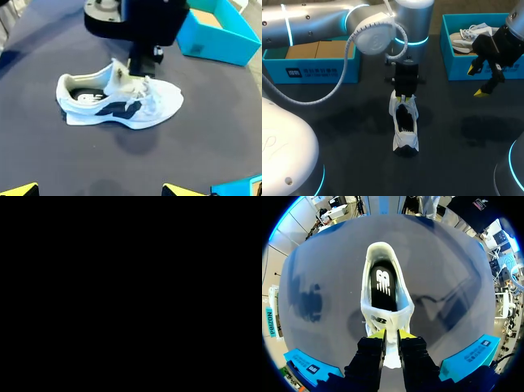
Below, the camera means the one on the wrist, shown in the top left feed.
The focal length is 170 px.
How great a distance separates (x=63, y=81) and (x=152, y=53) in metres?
0.184

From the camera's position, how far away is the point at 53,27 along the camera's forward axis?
568 millimetres

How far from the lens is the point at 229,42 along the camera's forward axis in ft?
1.590

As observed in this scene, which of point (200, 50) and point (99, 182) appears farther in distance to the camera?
point (200, 50)

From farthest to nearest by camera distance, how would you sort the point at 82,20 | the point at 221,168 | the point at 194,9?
1. the point at 194,9
2. the point at 82,20
3. the point at 221,168

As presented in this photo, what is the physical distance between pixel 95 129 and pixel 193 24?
16.32 inches

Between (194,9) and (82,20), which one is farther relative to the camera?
(194,9)

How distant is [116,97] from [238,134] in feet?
1.252

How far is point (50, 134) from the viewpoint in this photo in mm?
366

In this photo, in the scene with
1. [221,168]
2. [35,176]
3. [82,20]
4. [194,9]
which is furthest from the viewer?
[194,9]

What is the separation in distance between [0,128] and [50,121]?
152 mm

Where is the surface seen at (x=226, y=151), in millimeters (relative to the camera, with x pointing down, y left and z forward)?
(133, -266, 400)

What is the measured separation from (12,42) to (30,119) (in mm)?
364

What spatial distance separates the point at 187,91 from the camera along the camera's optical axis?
0.478 meters

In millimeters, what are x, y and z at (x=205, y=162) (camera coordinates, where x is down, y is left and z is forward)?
(151, -193, 379)

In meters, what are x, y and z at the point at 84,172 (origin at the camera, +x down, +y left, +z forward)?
(0.159, 0.097, 0.333)

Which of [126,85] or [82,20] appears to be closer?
[126,85]

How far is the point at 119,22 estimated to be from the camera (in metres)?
0.177

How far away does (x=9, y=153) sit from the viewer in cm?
32.3

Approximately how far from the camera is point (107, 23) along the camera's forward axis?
0.178 meters

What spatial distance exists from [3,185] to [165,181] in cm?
38.5

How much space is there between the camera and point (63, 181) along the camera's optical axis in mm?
316

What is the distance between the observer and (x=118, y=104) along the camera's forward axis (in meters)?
0.341
